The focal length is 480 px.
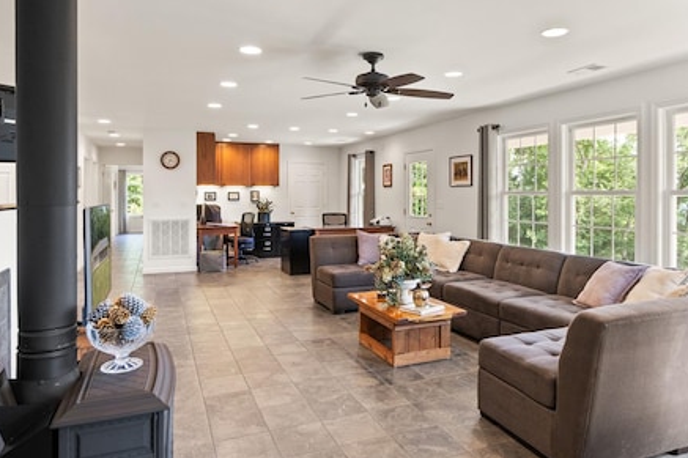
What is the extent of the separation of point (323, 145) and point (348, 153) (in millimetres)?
673

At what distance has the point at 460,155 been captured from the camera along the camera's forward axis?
6857mm

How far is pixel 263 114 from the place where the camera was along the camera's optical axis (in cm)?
685

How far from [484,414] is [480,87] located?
3329mm

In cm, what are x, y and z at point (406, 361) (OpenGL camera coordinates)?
(51, -105, -390)

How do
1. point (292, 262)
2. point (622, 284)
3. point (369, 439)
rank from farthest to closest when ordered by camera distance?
point (292, 262) → point (622, 284) → point (369, 439)

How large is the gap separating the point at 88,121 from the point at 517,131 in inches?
252

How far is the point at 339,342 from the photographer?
452 centimetres

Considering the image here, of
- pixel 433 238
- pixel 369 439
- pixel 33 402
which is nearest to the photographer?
pixel 33 402

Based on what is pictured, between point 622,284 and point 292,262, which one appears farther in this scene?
point 292,262

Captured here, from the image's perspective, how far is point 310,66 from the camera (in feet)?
13.7

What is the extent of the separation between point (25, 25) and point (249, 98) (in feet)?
14.4

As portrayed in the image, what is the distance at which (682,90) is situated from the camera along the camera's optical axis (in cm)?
389

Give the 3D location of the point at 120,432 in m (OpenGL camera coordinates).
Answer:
(-0.61, -0.55, -1.39)

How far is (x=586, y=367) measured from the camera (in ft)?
7.21

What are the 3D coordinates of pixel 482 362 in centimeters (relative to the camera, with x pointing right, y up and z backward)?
(86, -82, -297)

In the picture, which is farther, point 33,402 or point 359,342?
point 359,342

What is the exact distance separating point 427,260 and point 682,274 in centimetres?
183

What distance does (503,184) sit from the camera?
20.1 feet

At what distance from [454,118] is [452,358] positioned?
4.03m

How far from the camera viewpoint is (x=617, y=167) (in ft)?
15.1

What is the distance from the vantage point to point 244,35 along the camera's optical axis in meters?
3.37

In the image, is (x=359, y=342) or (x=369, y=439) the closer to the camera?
(x=369, y=439)
